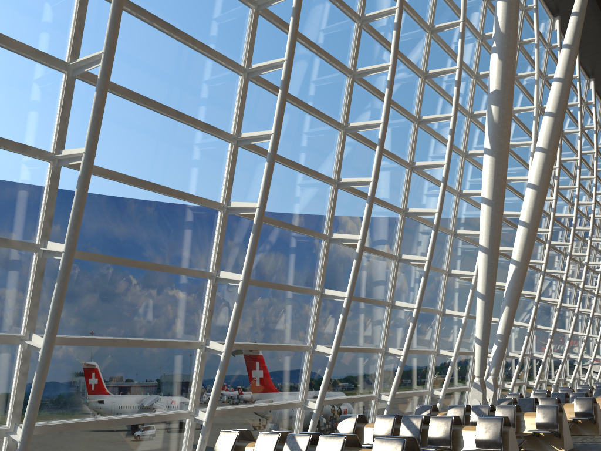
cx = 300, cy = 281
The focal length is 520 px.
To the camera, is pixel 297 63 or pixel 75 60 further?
pixel 297 63

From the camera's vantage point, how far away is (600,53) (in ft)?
68.8

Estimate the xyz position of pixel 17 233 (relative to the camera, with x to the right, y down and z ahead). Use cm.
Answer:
(-334, -57, 612)

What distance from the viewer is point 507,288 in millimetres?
14022

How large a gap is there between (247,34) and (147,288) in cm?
442

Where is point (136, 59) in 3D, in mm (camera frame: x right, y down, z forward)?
(-2227, -3013, 7024)

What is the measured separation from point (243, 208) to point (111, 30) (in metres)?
3.10

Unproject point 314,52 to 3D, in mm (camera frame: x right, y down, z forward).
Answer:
(268, -4261, 9627)

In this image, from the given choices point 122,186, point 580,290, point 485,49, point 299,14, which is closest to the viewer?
point 122,186

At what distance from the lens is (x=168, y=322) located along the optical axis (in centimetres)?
780

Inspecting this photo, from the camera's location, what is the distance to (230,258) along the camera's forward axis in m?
8.58

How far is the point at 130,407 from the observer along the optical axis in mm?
7460

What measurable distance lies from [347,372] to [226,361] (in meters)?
4.21

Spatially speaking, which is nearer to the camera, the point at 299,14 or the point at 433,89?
the point at 299,14

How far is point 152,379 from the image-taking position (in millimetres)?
7692

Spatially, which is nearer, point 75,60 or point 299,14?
point 75,60

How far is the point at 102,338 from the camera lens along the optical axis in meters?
6.96

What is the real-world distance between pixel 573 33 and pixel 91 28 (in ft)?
47.1

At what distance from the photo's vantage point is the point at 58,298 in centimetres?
580

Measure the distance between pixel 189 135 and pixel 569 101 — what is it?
19.2 metres

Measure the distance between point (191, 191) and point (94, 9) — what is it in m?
2.64

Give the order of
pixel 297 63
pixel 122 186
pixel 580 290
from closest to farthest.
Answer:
1. pixel 122 186
2. pixel 297 63
3. pixel 580 290

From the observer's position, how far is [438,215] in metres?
11.7
